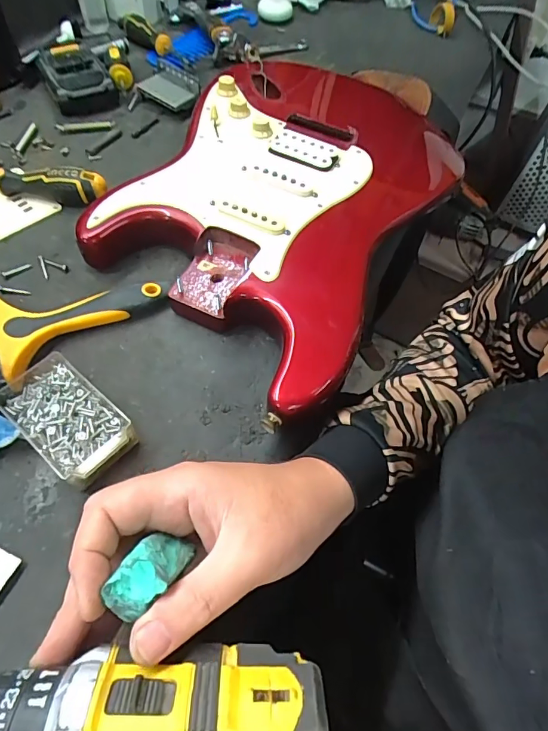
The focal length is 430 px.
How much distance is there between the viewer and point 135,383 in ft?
1.158

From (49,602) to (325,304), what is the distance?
0.283 metres

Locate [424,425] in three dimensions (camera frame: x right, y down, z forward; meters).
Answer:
(0.118, 0.047, 0.339)

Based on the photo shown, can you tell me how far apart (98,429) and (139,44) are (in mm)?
648

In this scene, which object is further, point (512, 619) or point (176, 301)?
point (176, 301)

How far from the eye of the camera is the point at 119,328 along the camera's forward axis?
378 mm

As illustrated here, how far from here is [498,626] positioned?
266 millimetres

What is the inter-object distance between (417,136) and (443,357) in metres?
0.754

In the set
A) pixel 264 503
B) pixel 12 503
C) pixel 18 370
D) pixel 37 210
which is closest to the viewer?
pixel 264 503

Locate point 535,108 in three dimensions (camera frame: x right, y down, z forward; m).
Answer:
(0.620, -0.609, 1.024)

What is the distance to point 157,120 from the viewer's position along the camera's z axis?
557mm

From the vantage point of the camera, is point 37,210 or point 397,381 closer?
point 397,381

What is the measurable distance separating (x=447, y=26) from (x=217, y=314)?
647mm

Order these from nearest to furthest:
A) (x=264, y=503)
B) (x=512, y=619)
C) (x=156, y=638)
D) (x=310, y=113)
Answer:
1. (x=156, y=638)
2. (x=264, y=503)
3. (x=512, y=619)
4. (x=310, y=113)

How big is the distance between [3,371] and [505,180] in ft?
3.436

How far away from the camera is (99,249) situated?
0.393 m

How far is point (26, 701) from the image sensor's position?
0.180 metres

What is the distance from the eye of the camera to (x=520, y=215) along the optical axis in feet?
3.190

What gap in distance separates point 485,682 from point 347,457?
150 millimetres

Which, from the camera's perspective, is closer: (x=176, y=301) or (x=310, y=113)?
(x=176, y=301)

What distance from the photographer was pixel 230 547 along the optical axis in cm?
21.7

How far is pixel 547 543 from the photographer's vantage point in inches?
10.47

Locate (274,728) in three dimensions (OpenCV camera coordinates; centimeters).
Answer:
(0.0, 14.9, 17.8)
